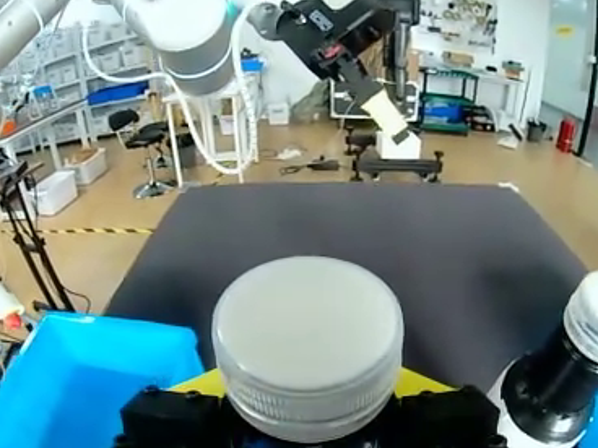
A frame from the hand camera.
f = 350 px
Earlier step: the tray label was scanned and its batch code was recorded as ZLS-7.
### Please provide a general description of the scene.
The view shows a workshop or laboratory with a dark tabletop and an object with a pale, ridged-edge lid held close to the camera. Part of a robotic arm hangs overhead, and a bright blue container sits at the lower left. Shelves, stools and assorted equipment occupy the background.

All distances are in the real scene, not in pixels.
### How far is pixel (372, 205) away from pixel (369, 15)?
The 3D distance between pixel (372, 205) and pixel (369, 15) comes to 13.0 inches.

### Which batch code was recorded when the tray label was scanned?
Batch code ZLS-7.

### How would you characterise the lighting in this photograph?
The room is brightly and fairly evenly lit, with some areas appearing nearly washed out.

### what is distance between pixel (337, 52) and the grey-capped bottle @ (307, 333)
In the real scene, pixel (337, 52) and the grey-capped bottle @ (307, 333) are separated by 11.7 inches, point to point.

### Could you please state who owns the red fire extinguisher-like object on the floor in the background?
The ownership of that red object cannot be determined from a photograph.

### Is pixel (372, 205) at less than 10 inches from the camera? Yes or no?
No

### Need to know the nearer one: the grey-capped bottle @ (307, 333) or pixel (369, 15).
Between pixel (369, 15) and the grey-capped bottle @ (307, 333), the nearer to the camera turns out to be the grey-capped bottle @ (307, 333).

